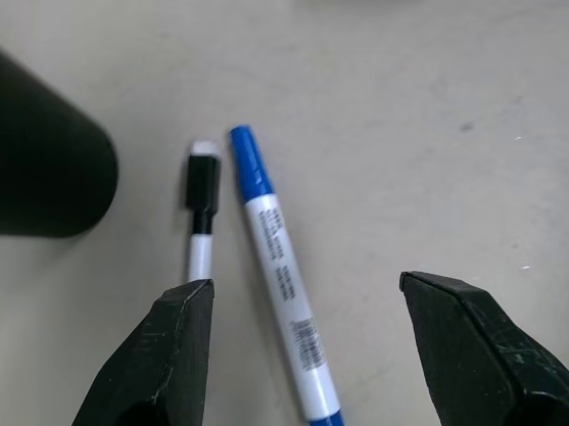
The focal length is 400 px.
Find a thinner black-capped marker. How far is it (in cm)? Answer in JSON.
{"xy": [201, 208], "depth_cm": 16.9}
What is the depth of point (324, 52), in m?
0.17
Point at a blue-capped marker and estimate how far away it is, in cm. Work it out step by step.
Pixel: (281, 271)
Edge pixels: (267, 286), (300, 276)
Apparent span = √((300 − 267)² + (286 − 276)²) = 34 px
Real span ≈ 1.4 cm
Distance = focal length × real span / apparent span = 400 × 1.4 / 34 = 16.5 cm
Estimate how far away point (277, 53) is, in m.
0.17
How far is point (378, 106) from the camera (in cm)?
16.8
